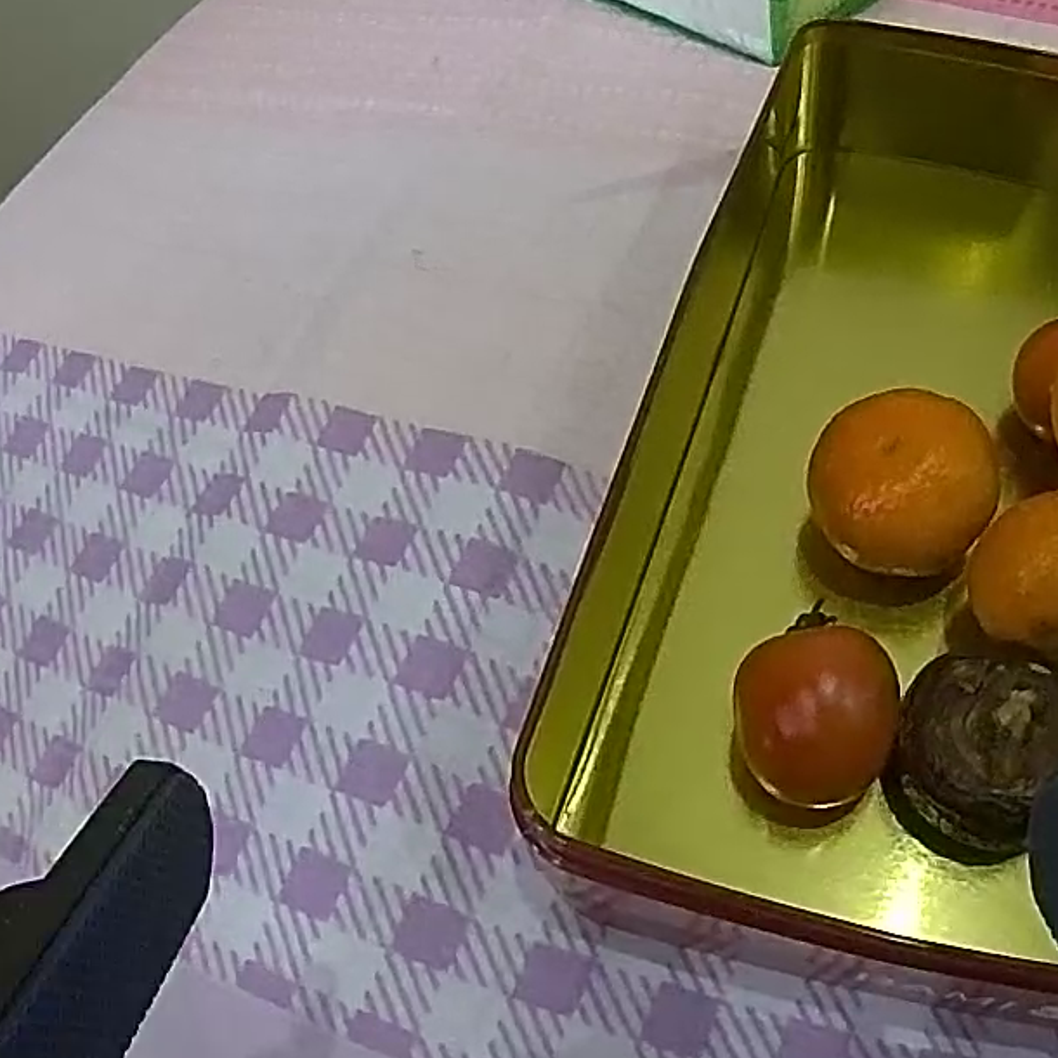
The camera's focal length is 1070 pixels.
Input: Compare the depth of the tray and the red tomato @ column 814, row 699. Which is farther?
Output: Out of the tray and the red tomato @ column 814, row 699, the one further from the camera is the tray.
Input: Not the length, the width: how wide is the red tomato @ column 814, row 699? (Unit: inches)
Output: The real-world width of the red tomato @ column 814, row 699 is close to 1.2 inches.
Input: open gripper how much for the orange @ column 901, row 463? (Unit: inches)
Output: The orange @ column 901, row 463 has a width of 1.6 inches.
